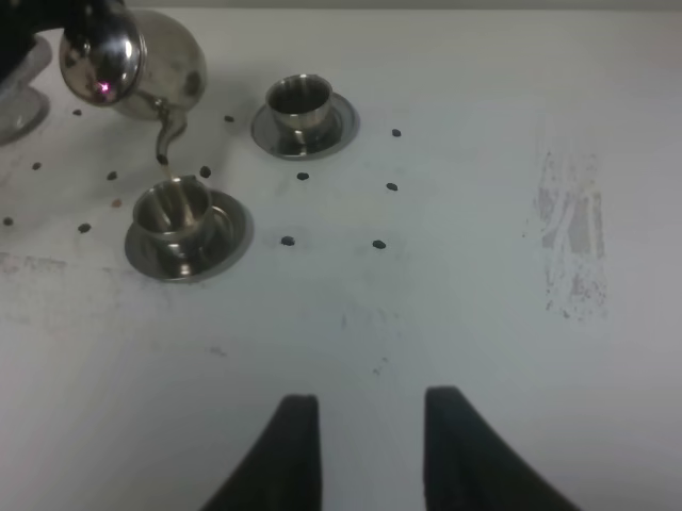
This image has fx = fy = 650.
Operator: With depth held fixed, what translation aligns the gripper with the stainless steel teapot?
Robot: 0.120m to the left; 0.029m up
Operator: Quick check: fingertips to the stainless steel teapot, along the approach axis, how far?
Robot: about 0.322m
